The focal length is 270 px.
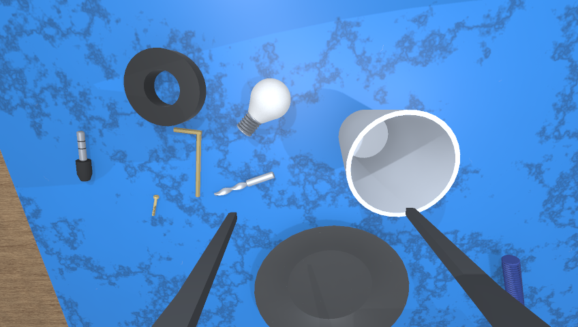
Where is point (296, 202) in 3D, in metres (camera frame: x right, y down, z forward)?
(0.008, 0.042, 0.292)

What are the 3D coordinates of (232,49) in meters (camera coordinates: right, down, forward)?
(-0.051, -0.104, 0.246)

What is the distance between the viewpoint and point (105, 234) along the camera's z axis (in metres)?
0.307

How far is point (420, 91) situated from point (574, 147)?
16.8 cm

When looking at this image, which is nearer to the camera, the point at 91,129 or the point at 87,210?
the point at 91,129

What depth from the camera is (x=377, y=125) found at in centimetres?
26.1

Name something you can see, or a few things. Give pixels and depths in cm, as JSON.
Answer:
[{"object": "bulb", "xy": [265, 105], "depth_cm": 22.6}, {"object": "hex key", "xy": [198, 154], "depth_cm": 27.3}, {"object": "plug", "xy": [83, 159], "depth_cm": 27.1}, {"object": "plate", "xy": [332, 281], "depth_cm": 31.7}, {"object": "cup", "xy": [398, 159], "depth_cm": 23.7}, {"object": "bolt", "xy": [155, 204], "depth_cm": 29.0}]

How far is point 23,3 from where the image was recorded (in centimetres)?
23.8

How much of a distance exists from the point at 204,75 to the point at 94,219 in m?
0.206

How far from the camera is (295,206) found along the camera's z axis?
0.962ft

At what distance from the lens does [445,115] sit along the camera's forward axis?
0.857 feet

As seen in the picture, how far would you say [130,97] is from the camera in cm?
24.2

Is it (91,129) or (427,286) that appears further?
(427,286)

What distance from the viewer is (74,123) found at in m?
0.270

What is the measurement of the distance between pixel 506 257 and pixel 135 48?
0.429m

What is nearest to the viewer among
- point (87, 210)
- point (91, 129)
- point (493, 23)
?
point (493, 23)

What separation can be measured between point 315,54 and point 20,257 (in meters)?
1.707

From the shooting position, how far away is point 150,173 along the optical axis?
28.4cm
